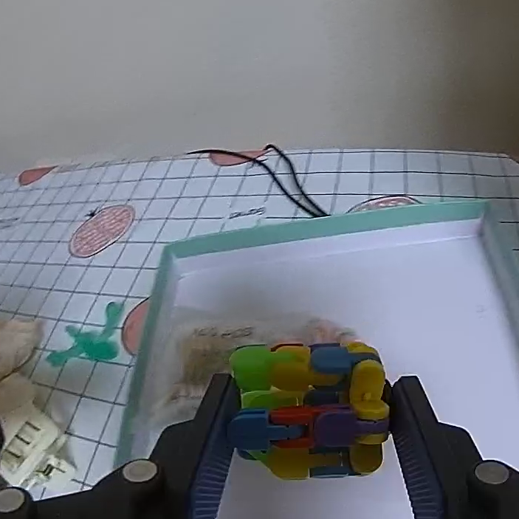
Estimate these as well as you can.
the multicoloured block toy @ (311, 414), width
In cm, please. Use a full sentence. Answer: The breadth of the multicoloured block toy @ (311, 414) is about 3.7 centimetres.
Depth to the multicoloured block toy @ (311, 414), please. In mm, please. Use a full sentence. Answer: Looking through the camera, the multicoloured block toy @ (311, 414) is about 104 millimetres away.
